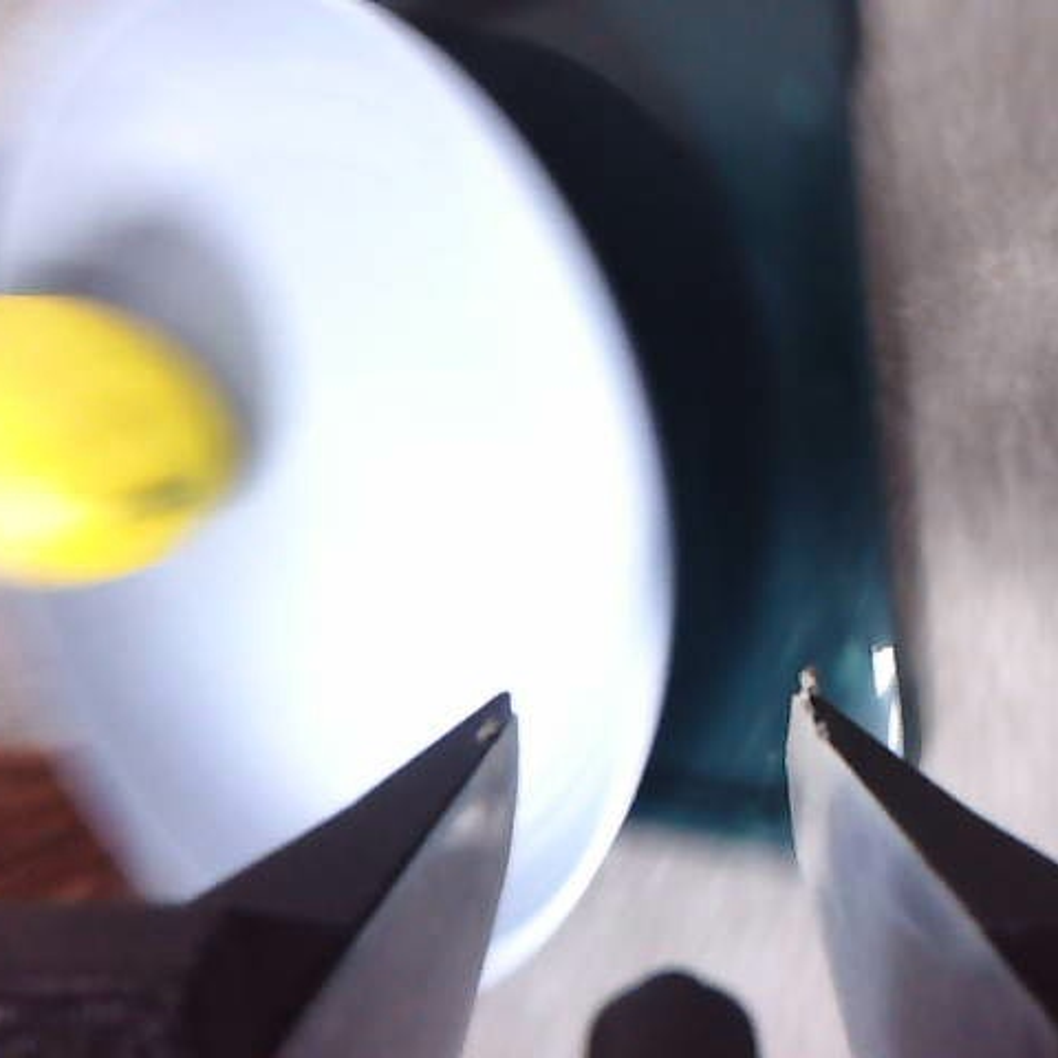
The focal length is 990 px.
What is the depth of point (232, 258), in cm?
20.1
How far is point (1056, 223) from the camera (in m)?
0.131
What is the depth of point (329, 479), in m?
0.206
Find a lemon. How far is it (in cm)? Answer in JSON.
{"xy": [89, 439], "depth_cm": 18.7}
